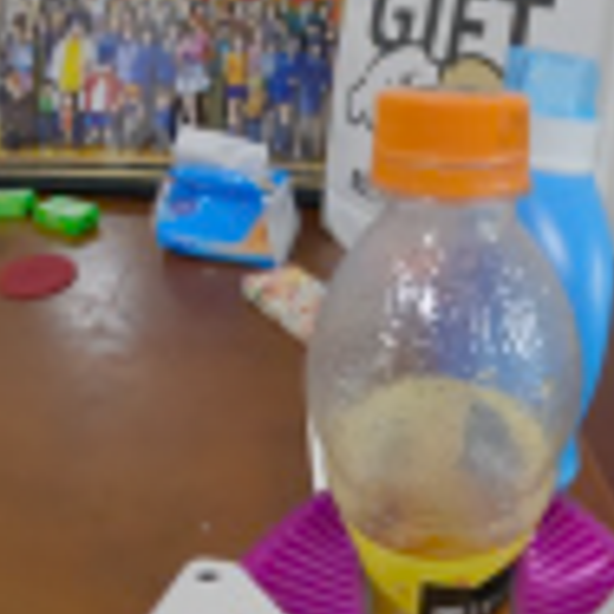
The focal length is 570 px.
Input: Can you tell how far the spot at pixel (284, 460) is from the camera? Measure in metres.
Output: 0.341 metres.
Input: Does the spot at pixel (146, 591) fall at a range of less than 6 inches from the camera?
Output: No.
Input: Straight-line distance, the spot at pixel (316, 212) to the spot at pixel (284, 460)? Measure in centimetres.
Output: 43.7 centimetres.
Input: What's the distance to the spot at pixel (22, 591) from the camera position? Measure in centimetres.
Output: 23.6 centimetres.
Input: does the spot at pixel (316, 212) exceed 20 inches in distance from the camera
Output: Yes.
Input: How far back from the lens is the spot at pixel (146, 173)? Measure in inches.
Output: 27.9 inches.
